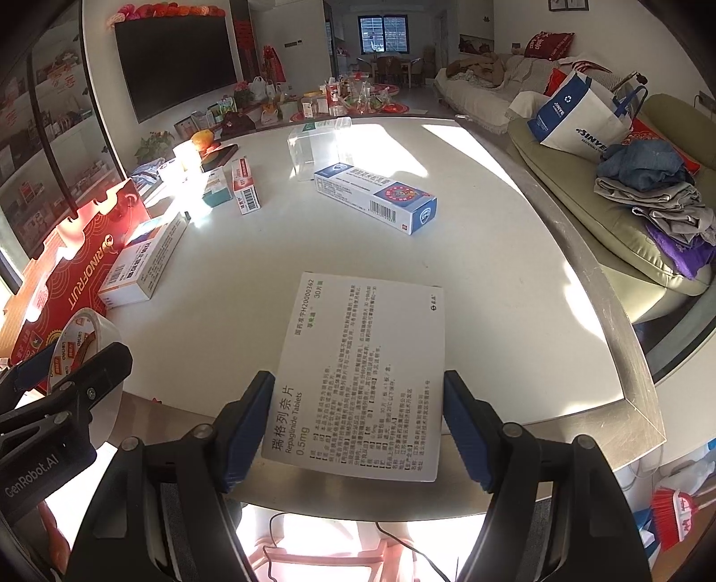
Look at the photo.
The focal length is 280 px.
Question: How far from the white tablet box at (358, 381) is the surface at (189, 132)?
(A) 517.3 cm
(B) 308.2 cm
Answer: (B) 308.2 cm

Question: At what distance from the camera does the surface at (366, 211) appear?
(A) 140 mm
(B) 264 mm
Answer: (B) 264 mm

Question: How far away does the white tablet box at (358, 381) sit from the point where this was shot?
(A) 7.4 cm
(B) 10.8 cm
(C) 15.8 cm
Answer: (B) 10.8 cm

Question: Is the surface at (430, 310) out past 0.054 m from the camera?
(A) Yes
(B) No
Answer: (A) Yes

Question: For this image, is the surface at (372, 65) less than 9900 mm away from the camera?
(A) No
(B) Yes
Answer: (B) Yes

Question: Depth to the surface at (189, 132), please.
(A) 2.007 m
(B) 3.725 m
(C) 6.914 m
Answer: (A) 2.007 m

